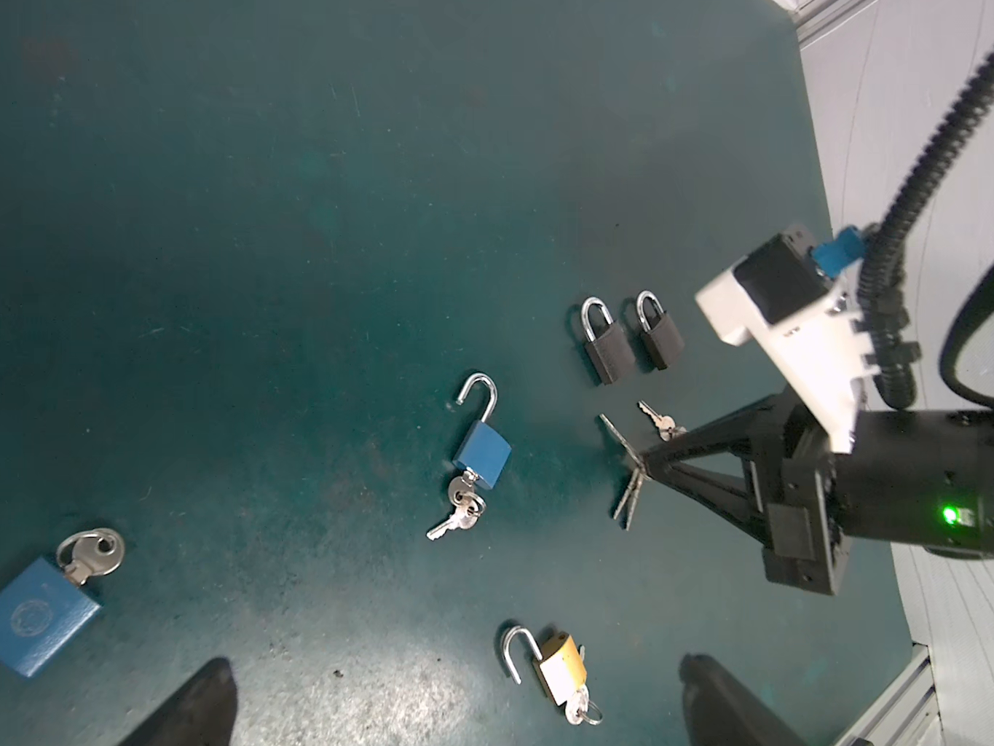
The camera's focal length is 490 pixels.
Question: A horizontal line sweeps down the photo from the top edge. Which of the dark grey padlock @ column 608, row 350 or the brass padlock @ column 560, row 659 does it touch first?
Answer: the dark grey padlock

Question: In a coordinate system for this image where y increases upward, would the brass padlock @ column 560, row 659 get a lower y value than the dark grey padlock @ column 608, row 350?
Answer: yes

